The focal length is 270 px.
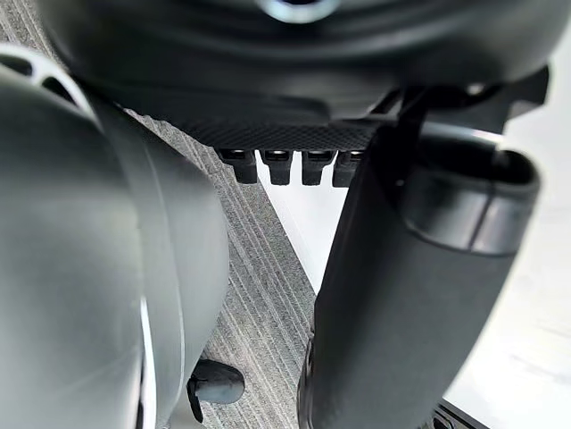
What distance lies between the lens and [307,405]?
2.57 inches

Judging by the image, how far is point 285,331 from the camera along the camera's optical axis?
56.9 cm

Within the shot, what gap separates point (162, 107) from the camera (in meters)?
0.060

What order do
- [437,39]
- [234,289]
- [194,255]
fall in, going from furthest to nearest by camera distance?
[234,289], [194,255], [437,39]

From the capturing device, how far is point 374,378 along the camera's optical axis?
0.049 meters

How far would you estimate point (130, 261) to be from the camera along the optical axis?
0.203ft

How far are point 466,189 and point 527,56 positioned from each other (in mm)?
28

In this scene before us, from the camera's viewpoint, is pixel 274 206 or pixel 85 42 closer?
pixel 85 42

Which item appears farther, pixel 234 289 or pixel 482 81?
pixel 234 289

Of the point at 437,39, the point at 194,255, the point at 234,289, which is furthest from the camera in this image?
the point at 234,289

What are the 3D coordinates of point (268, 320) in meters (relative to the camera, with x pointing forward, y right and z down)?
(0.556, -0.062, 0.194)

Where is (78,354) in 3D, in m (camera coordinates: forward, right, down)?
(0.049, -0.041, 0.024)

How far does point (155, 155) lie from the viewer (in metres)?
0.083

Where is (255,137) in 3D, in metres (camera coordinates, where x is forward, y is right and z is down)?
(0.077, -0.012, -0.026)

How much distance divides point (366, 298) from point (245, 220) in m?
0.519

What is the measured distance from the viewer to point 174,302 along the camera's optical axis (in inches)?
3.07

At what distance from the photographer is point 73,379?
0.049 meters

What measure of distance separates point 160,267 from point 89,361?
0.026 metres

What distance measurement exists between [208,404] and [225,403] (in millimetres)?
32

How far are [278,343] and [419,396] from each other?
55.8 centimetres

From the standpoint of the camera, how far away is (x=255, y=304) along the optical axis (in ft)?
1.797

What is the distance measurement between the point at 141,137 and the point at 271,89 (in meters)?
0.050
